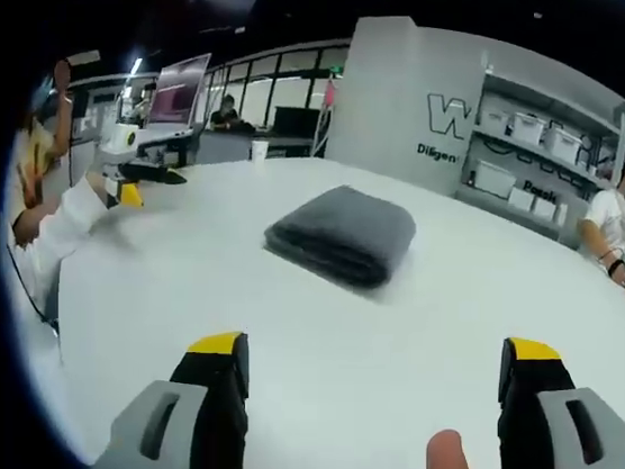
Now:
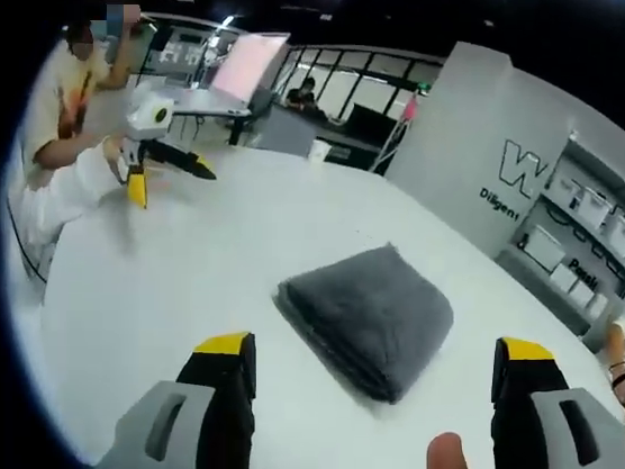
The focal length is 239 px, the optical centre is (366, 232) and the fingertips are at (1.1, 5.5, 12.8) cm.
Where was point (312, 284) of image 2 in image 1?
[292, 218]
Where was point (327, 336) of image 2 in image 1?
[316, 250]
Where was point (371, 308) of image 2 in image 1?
[343, 220]
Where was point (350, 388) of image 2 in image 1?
[343, 284]
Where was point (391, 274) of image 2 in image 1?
[352, 200]
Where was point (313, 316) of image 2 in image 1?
[299, 238]
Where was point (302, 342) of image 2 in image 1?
[297, 267]
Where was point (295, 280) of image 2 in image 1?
[277, 223]
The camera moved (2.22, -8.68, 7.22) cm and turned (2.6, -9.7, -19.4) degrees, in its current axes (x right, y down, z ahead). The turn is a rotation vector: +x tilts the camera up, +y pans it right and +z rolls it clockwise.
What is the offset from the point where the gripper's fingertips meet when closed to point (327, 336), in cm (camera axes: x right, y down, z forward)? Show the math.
In image 1: (316, 250)
Lens distortion: too large to triangulate
Depth ≈ 22.8 cm
Right of the camera ≈ -4.0 cm
Down from the camera ≈ 10.8 cm
Offset = (right, down, depth) - fingertips = (-4.0, 10.8, 22.8) - (1.1, 5.5, 12.8) = (-5.1, 5.3, 10.0) cm
Between the fingers? no
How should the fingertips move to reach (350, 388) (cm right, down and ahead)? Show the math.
In image 1: (343, 284)
Lens distortion: too large to triangulate
Depth ≈ 21.6 cm
Right of the camera ≈ -1.7 cm
Down from the camera ≈ 16.7 cm
Offset = (right, down, depth) - fingertips = (-1.7, 16.7, 21.6) - (1.1, 5.5, 12.8) = (-2.8, 11.2, 8.8) cm
Between the fingers? no
